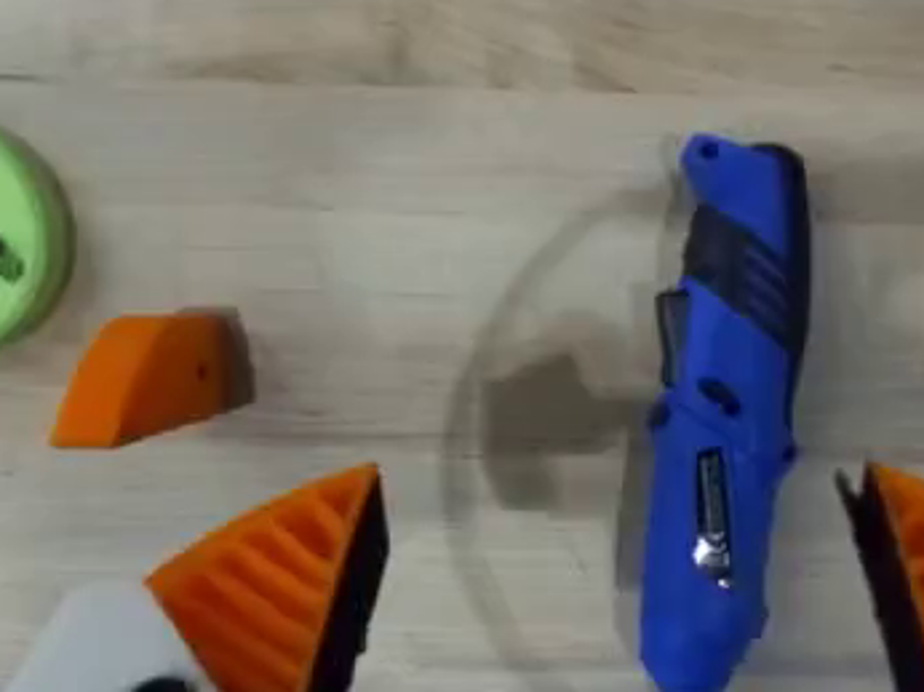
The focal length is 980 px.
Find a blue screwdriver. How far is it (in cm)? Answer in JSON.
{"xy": [735, 308], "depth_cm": 34.0}
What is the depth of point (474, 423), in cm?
38.3
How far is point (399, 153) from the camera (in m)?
0.37
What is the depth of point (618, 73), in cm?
36.4
